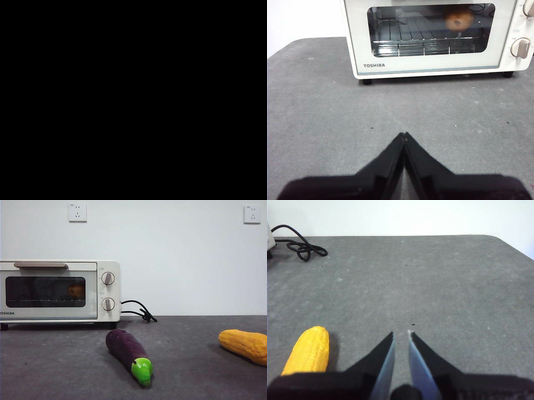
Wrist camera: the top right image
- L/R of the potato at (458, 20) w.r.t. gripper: Right.
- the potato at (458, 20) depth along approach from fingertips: 25.8 cm.
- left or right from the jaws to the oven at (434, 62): Right.
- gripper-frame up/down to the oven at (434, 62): 0.9 cm up.
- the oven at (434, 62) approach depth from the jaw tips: 27.3 cm.
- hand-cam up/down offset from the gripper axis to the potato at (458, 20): 8.6 cm up.
